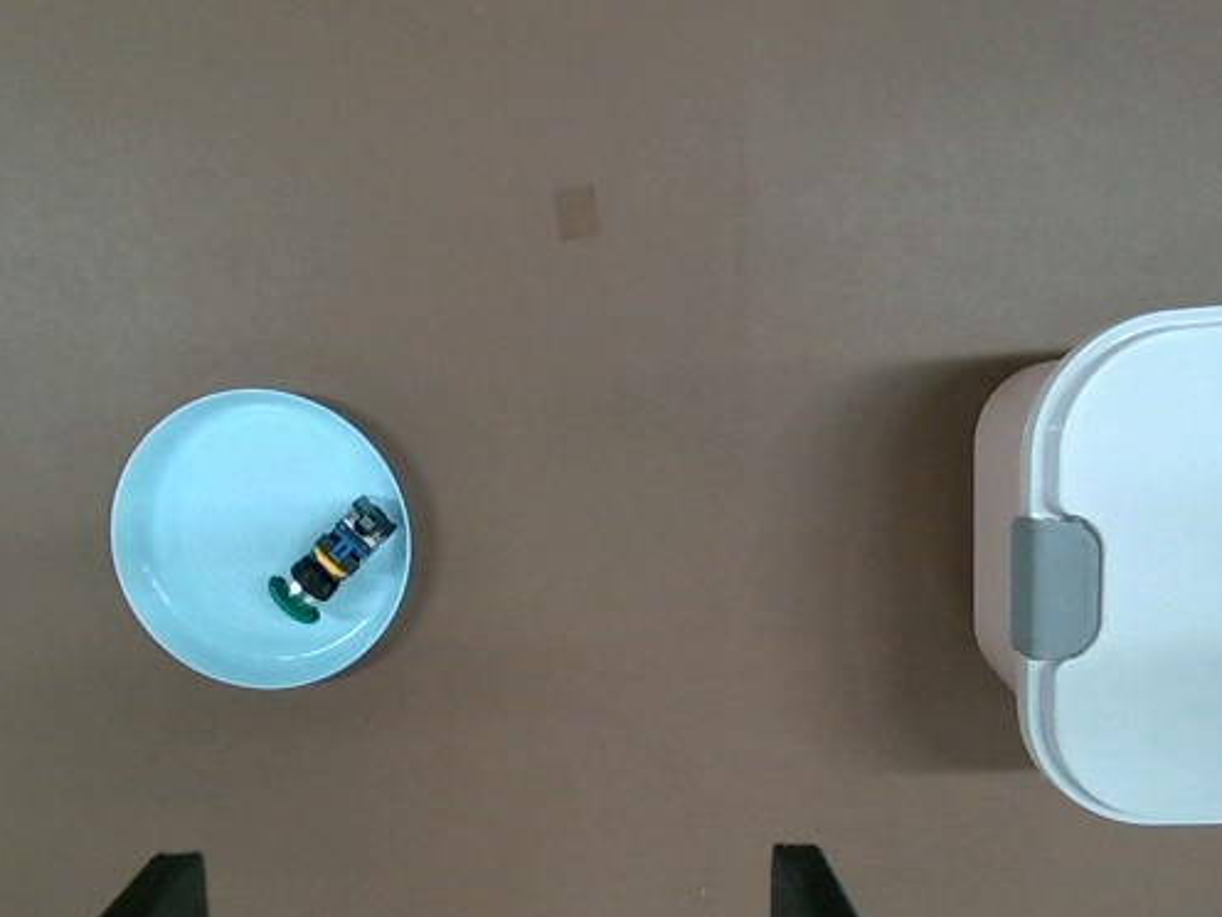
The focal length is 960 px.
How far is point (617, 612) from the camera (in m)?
0.59
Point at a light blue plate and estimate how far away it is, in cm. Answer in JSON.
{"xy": [193, 568], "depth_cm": 59.7}
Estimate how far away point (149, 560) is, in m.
0.59
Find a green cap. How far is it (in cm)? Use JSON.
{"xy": [341, 558], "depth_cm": 55.6}
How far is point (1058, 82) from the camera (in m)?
0.54
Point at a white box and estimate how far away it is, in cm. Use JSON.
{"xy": [1201, 568], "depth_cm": 41.6}
